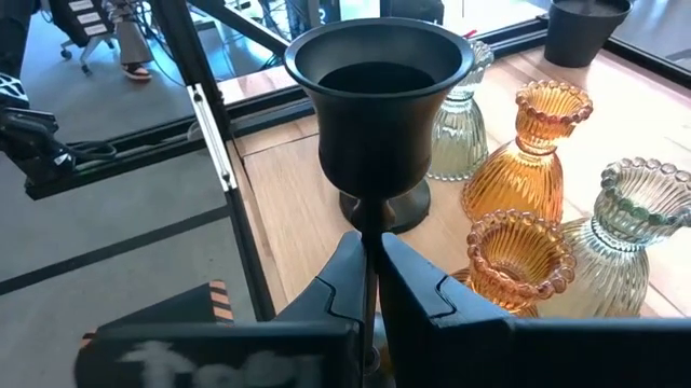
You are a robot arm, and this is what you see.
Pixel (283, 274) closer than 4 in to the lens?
nope
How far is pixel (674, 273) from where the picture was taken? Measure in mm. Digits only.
363
